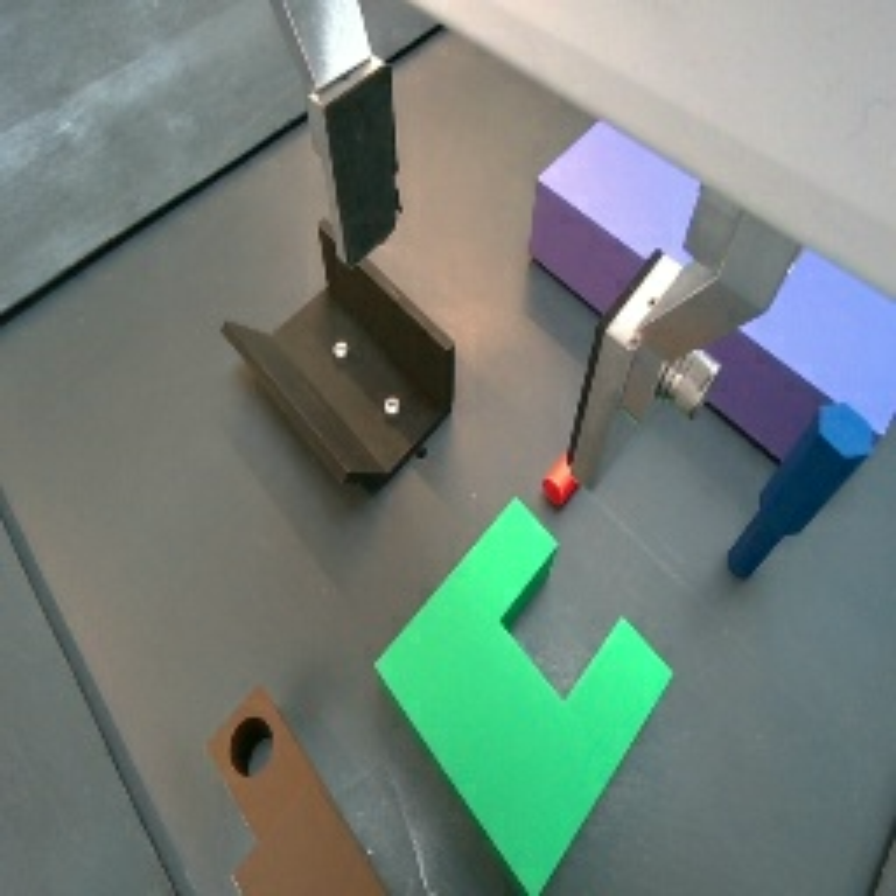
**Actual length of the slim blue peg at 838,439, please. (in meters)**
0.096

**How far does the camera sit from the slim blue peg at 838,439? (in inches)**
8.9

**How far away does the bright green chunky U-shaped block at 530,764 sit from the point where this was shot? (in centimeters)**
23.7

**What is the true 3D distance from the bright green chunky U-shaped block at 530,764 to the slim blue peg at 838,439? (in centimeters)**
16.6

